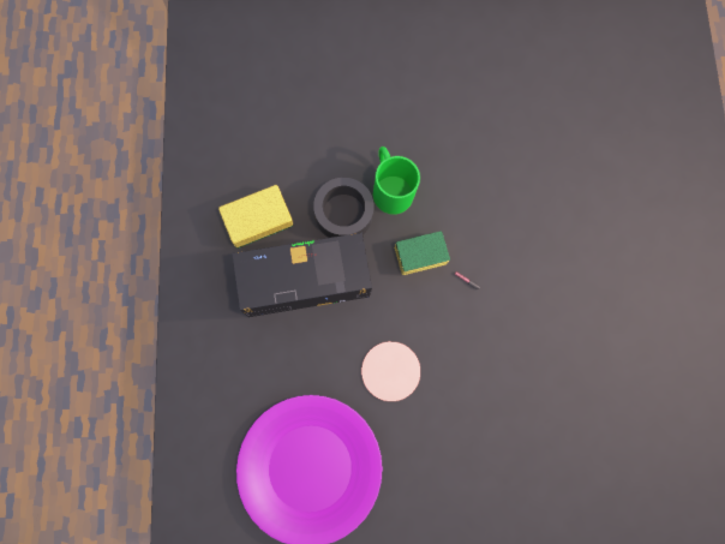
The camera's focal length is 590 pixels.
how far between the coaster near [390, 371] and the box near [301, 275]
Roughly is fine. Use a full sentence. The actual distance between the coaster near [390, 371] and the box near [301, 275] is close to 235 millimetres.
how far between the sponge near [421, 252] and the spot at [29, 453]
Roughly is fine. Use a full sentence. The distance from the sponge near [421, 252] to the spot at [29, 453] is 1443 millimetres.
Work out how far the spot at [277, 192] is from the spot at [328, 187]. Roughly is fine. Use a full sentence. As the crow flies, the spot at [277, 192] to the spot at [328, 187] is 91 millimetres.
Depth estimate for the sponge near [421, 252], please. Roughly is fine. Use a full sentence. Measured from the camera, the sponge near [421, 252] is 1043 millimetres away.
